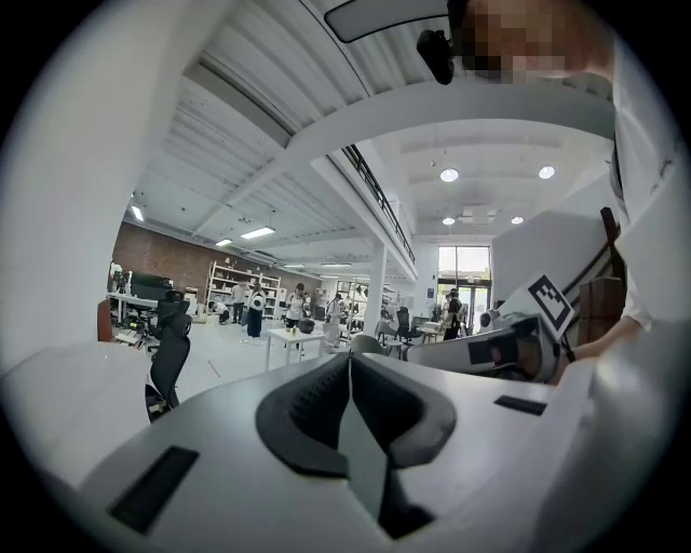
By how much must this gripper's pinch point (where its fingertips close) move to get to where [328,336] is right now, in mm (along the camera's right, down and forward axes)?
(-310, 1144, 2918)

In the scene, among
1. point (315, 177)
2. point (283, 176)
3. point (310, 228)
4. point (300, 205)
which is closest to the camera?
point (315, 177)

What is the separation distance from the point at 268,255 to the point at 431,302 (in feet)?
22.824

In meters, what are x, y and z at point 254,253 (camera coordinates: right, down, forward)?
(-2.844, -0.675, 4.750)

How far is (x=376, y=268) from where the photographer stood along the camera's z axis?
3.192 meters

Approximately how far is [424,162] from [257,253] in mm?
6025

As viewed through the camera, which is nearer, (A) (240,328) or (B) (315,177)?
(B) (315,177)

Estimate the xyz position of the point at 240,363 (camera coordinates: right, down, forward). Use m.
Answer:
(-1.807, 1.546, 2.346)

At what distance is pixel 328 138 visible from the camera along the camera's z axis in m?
1.068

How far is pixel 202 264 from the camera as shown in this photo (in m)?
4.260

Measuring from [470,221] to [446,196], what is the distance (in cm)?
194.8

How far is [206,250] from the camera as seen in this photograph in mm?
4343

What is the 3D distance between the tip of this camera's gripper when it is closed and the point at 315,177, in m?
1.828

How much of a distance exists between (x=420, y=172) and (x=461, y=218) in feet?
10.035

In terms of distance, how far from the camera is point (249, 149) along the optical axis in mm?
1418

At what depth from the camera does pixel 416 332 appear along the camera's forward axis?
13.342 ft

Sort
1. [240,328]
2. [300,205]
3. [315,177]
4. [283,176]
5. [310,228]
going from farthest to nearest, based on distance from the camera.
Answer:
[240,328]
[310,228]
[300,205]
[283,176]
[315,177]

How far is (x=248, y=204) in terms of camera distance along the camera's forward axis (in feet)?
8.714

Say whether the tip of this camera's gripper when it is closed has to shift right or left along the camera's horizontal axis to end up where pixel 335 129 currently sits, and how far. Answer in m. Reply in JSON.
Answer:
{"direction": "left", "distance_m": 0.080}

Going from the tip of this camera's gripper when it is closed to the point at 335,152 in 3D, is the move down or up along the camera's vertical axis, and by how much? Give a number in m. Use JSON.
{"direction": "up", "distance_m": 1.390}

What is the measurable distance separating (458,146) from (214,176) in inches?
219.48

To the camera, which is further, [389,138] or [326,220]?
[389,138]

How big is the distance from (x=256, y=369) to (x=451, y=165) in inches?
280.77

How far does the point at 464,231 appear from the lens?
622.8 centimetres

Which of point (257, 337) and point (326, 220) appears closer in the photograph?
point (326, 220)

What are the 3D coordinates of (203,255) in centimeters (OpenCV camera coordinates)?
(-453.4, -61.9, 427.9)

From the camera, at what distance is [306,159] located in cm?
128.6
